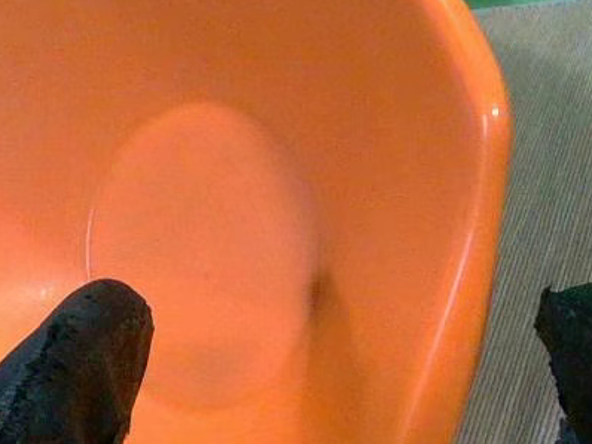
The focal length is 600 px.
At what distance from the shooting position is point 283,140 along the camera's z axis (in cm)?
14.3

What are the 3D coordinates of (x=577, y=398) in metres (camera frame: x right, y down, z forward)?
(0.042, 0.026, 0.088)

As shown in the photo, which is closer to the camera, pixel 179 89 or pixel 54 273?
pixel 179 89

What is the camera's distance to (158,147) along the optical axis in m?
0.18

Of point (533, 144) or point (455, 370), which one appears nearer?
point (455, 370)

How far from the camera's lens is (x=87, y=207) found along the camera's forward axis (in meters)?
0.20

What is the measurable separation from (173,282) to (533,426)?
109 mm

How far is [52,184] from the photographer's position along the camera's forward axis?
0.21 meters

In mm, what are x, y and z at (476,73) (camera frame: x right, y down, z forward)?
(25, -21, 85)

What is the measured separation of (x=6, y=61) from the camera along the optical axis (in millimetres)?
200

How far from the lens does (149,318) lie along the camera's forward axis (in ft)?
0.33

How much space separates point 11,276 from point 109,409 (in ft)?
0.49

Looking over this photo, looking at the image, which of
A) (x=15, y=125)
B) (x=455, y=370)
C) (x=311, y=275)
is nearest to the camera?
(x=455, y=370)

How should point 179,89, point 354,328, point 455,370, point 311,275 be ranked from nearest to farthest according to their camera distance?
point 455,370 → point 354,328 → point 311,275 → point 179,89

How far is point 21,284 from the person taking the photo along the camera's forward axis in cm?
20.9

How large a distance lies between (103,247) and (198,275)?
0.04 m

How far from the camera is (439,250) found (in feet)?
0.29

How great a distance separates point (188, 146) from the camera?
177 mm

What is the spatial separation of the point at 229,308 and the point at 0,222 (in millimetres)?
98

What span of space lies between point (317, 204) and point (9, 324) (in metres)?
0.13

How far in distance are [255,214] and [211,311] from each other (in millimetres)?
33

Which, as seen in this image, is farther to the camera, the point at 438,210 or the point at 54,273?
the point at 54,273

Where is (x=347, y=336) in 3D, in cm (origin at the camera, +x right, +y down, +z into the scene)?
(1.0, 2.3, 11.7)
